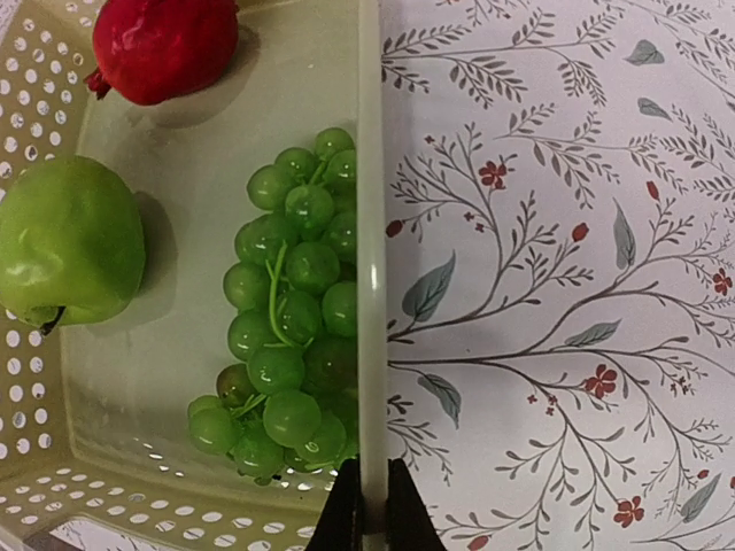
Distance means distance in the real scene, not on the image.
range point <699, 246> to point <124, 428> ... 31.5 centimeters
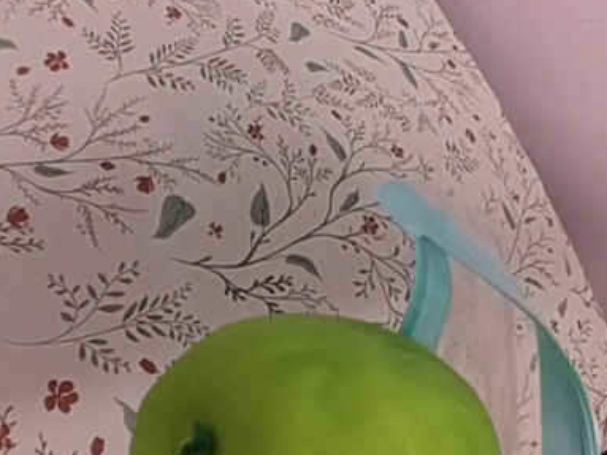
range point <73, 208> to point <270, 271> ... 12.2 centimeters
